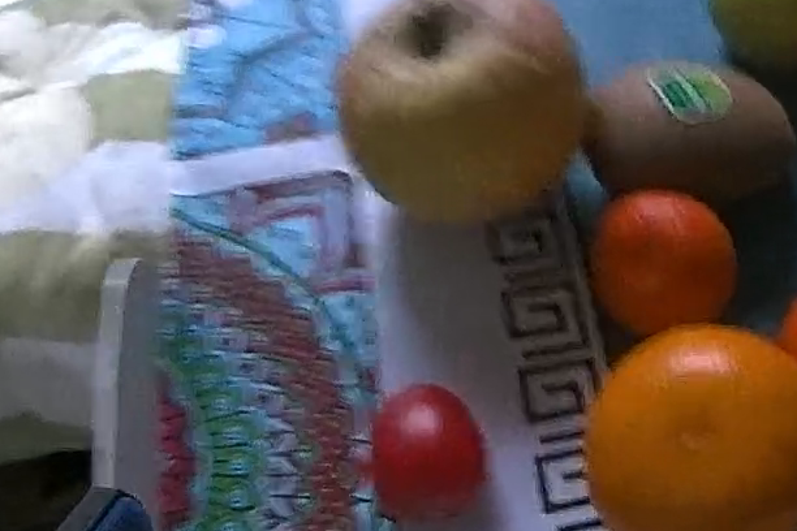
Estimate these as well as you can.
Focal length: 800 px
Input: In this image, is the small red tomato located at (x=423, y=439) narrower than 4 centimetres? Write 1 for yes and 0 for no.
Output: 1
Input: How far away from the viewer does the kiwi located at (x=692, y=128) sit?
Output: Its depth is about 21.4 centimetres.
